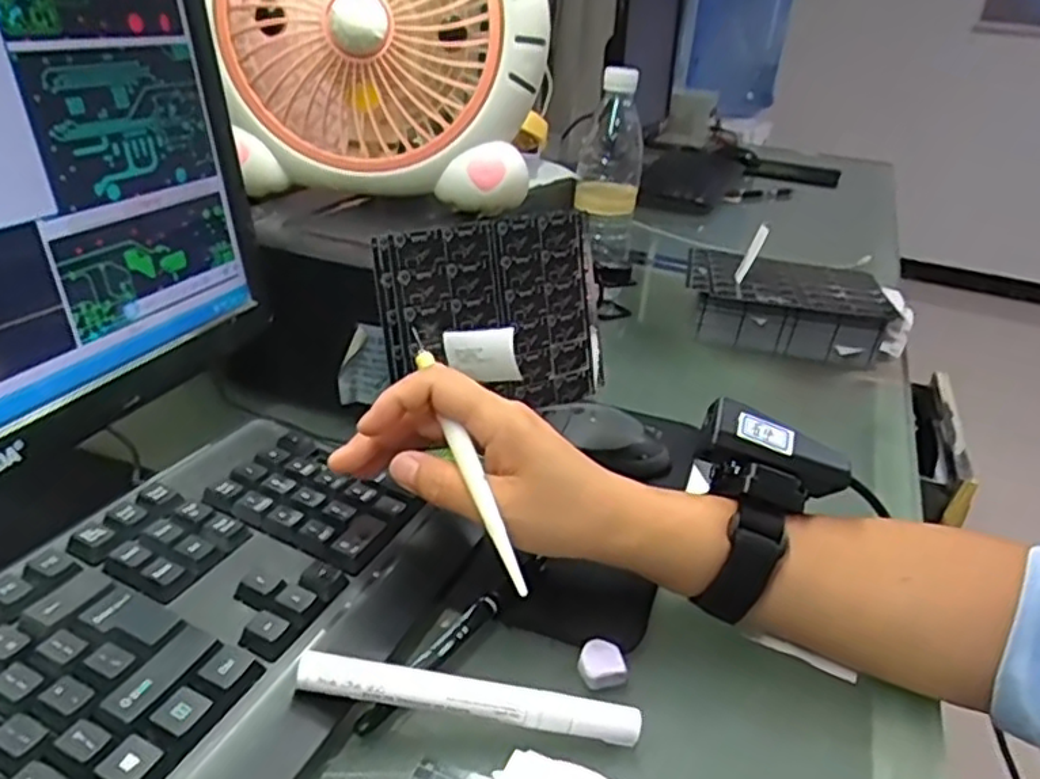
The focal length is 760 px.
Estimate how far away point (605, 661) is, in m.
0.35
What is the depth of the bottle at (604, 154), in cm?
78.1
